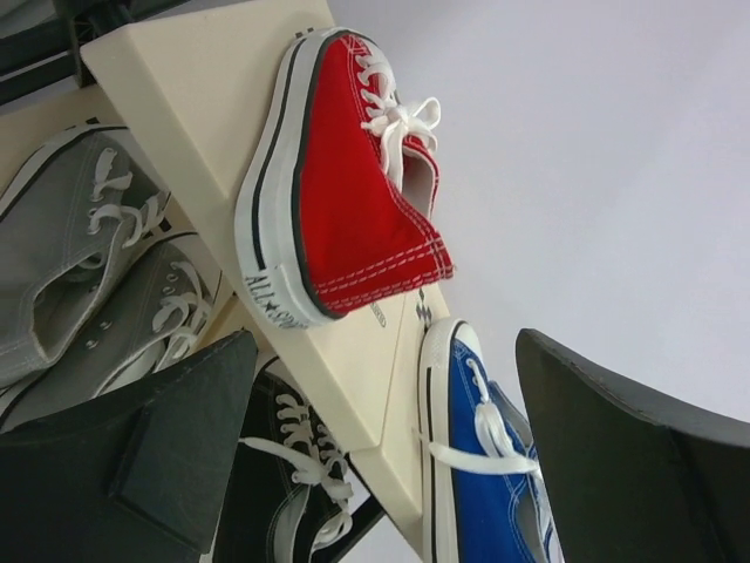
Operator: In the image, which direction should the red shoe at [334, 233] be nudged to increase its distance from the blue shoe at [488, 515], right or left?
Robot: left
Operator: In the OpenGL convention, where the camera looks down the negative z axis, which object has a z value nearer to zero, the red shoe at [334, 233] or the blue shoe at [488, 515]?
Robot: the red shoe
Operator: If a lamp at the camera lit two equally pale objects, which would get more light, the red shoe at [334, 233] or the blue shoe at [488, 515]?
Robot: the red shoe
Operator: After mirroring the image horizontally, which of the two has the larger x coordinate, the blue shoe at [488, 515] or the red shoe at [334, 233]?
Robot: the red shoe
